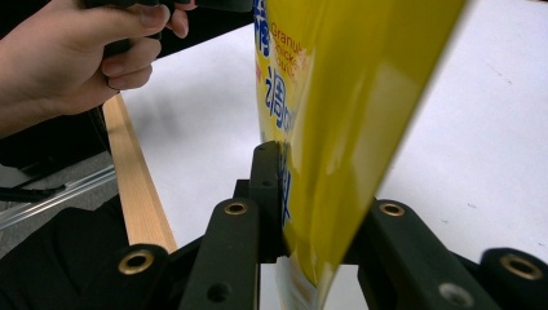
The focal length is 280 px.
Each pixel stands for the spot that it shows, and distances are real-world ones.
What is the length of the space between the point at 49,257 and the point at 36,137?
115.8 centimetres

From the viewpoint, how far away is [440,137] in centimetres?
22.0

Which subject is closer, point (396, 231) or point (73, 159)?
point (396, 231)

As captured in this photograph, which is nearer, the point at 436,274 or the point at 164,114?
the point at 436,274

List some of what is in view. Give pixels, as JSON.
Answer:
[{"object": "yellow pouch", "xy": [335, 129]}]

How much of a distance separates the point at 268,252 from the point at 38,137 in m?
1.401

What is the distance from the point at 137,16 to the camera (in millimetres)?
172

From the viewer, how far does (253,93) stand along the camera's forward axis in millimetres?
307

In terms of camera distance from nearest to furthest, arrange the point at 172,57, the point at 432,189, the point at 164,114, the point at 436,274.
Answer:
the point at 436,274 → the point at 432,189 → the point at 164,114 → the point at 172,57

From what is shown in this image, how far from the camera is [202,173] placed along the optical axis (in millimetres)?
235

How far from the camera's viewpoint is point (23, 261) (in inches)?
9.76

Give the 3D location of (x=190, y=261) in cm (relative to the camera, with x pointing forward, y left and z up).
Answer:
(6.9, 2.0, -2.6)

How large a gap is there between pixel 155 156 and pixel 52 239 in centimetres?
12.4

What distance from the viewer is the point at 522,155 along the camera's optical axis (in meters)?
0.196

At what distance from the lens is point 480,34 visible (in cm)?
31.8

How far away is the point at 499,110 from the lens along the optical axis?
0.756 feet

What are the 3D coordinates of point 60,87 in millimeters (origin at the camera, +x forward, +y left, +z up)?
(196, 150, 48)

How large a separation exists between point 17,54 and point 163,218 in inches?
5.65
